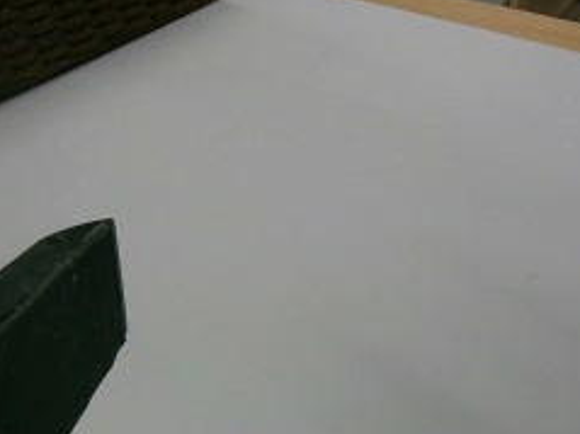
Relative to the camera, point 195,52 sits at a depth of 18.1 inches.
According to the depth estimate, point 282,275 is 10.4 inches from the camera.
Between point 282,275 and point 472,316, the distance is 3.6 inches.
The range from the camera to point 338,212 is 11.5 inches.
